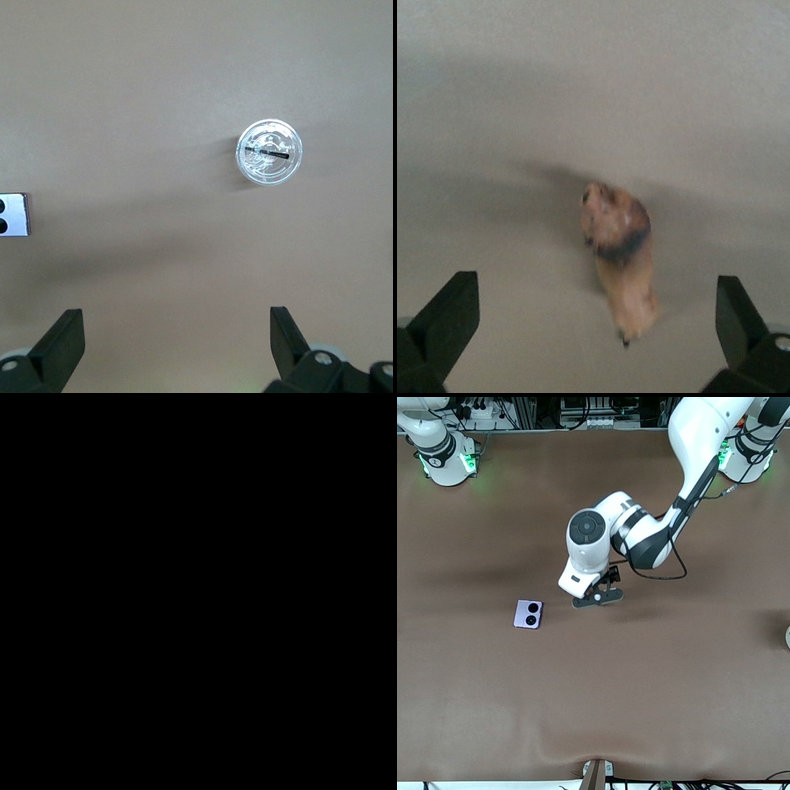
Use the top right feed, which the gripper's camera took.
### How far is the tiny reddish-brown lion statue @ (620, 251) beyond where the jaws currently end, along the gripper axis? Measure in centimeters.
2.3 cm

